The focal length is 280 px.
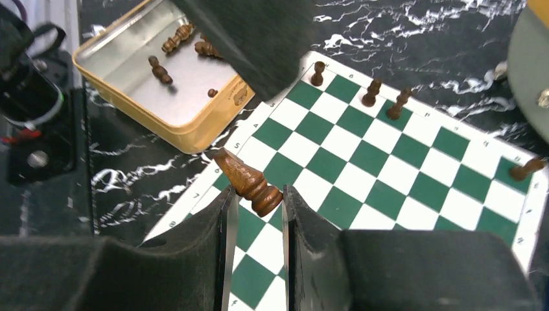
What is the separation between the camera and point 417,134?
1.124ft

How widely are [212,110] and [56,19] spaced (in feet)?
1.135

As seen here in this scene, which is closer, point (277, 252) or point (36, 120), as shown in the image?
point (277, 252)

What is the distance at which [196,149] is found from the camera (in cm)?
31.6

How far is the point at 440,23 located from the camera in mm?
437

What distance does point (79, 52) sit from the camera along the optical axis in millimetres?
324

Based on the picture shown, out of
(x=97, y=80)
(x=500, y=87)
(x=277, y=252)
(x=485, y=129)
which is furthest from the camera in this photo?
(x=500, y=87)

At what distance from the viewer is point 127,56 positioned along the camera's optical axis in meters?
0.383

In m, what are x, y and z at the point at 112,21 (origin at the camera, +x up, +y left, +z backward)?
(0.208, 0.251, -0.433)

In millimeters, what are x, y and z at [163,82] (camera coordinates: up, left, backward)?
(94, 143, -360)

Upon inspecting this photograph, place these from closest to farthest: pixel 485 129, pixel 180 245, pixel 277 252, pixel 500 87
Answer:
pixel 180 245 → pixel 277 252 → pixel 485 129 → pixel 500 87

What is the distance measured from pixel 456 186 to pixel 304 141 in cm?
17.7

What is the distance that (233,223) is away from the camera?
0.122m

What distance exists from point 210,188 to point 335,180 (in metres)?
0.138

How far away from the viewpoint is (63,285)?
3.0cm

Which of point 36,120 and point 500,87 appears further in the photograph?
point 500,87

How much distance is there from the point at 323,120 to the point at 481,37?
297 mm

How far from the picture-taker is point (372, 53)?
0.405 meters

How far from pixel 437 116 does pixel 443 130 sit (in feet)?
0.067

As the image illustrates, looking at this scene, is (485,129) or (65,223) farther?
(485,129)

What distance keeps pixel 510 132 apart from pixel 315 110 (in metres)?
0.245

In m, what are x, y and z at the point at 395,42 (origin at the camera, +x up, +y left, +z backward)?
(0.168, -0.179, -0.417)

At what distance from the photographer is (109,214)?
0.296 metres
